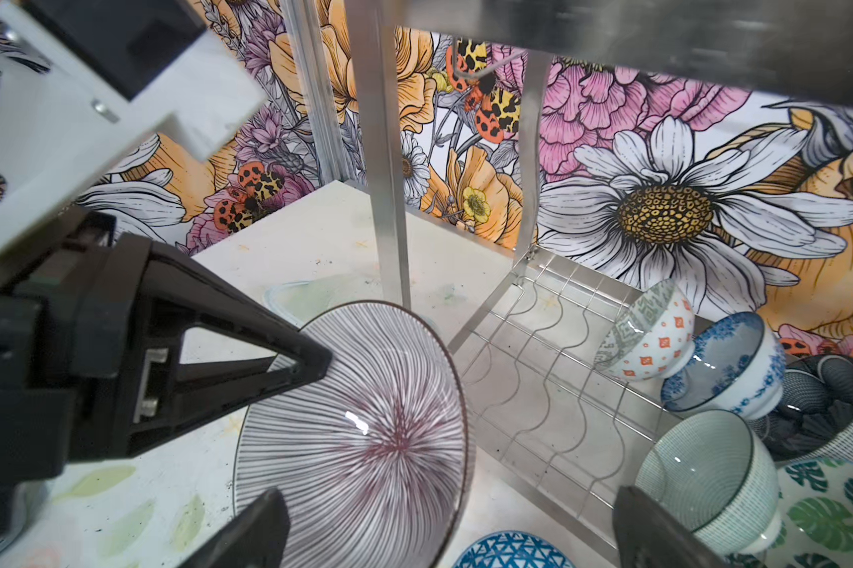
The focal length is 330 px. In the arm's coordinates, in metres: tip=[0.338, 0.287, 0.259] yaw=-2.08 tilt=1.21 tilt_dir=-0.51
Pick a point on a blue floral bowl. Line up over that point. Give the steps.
Blue floral bowl: at (720, 371)
Going straight down, the gripper lands at: (446, 528)
Offset right in the image ≈ 0.303 m
Offset up in the image ≈ 0.179 m
Image right, in the arm's axes = (cos(yaw), sin(yaw)) = (cos(-2.08), sin(-2.08)) = (-0.487, -0.873)
Image up, in the arm's axes = (-sin(yaw), cos(yaw)) = (0.873, -0.487)
Move = offset right × image right + offset up × image up = 0.303 × (-0.487, -0.873) + 0.179 × (0.873, -0.487) = (0.009, -0.352) m
New position = tip + move = (0.338, 0.287) + (0.009, -0.352) = (0.347, -0.065) m
Distance to move = √(0.009² + (-0.352)²) = 0.352 m
Already lined up (within 0.02 m)? 0.352 ≥ 0.02, so no
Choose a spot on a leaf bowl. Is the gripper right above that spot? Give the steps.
Leaf bowl: at (833, 539)
Going straight down, the gripper lands at: (446, 528)
Offset right in the image ≈ 0.300 m
Offset up in the image ≈ 0.028 m (measured parallel to the ground, though from here the point appears below the landing spot)
Image right, in the arm's axes = (cos(yaw), sin(yaw)) = (cos(-2.08), sin(-2.08)) = (-0.487, -0.873)
Image up, in the arm's axes = (-sin(yaw), cos(yaw)) = (0.873, -0.487)
Move = offset right × image right + offset up × image up = 0.300 × (-0.487, -0.873) + 0.028 × (0.873, -0.487) = (-0.122, -0.276) m
New position = tip + move = (0.338, 0.287) + (-0.122, -0.276) = (0.216, 0.011) m
Distance to move = √((-0.122)² + (-0.276)²) = 0.302 m
Lined up (within 0.02 m)? 0.302 ≥ 0.02, so no
